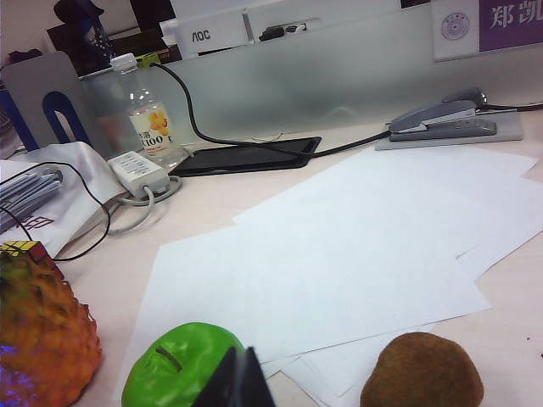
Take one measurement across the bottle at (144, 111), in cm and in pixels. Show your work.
Physical size ≈ 6.3 cm
Endpoints: (130, 119), (162, 103)
Size in the image = √((162 - 130)² + (119 - 103)²) = 36 px
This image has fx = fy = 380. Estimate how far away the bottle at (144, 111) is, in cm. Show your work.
Distance = focal length · physical size / size in the image = 380 · 6.3 / 36 = 66.5 cm
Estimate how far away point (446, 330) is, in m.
0.279
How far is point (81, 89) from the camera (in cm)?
81.7
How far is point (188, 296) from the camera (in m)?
0.386
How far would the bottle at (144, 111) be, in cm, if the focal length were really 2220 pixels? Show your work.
Distance = focal length · physical size / size in the image = 2220 · 6.3 / 36 = 388.5 cm
